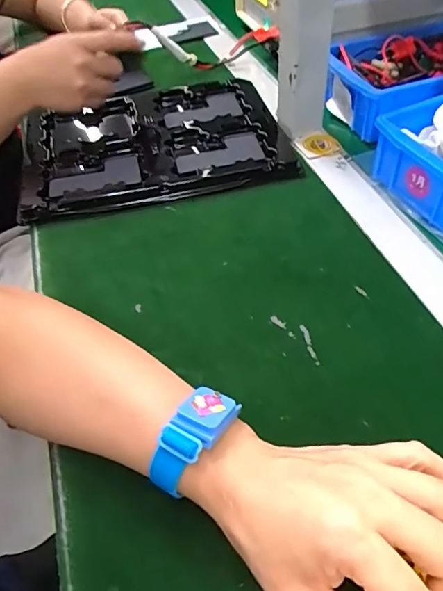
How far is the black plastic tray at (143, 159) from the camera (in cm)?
53.6
